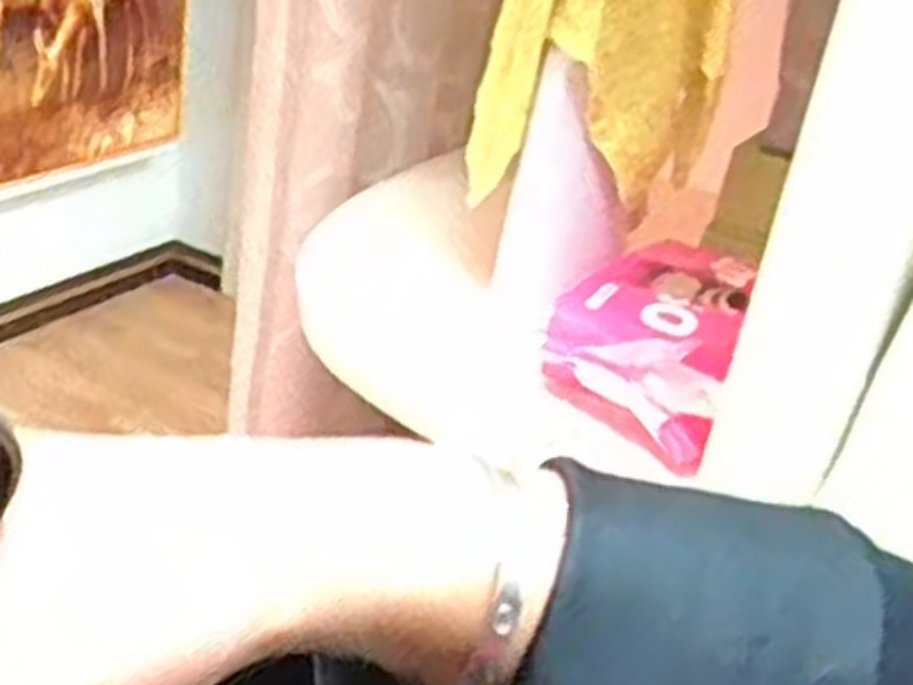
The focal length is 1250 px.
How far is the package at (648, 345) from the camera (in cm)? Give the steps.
Endpoints: (730, 257), (666, 472)
True size ≈ 12.1 cm
Size in pixels = sqrt((730 - 666)^2 + (472 - 257)^2) = 224 px
Distance = focal length * true size / size in pixels = 1250 * 12.1 / 224 = 67.5 cm
